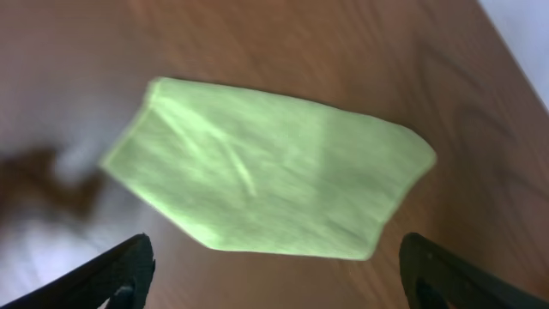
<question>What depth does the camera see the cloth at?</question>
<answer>Approximately 0.32m.</answer>
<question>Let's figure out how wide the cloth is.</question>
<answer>Approximately 0.18m.</answer>
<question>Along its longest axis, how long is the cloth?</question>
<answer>Approximately 0.34m.</answer>
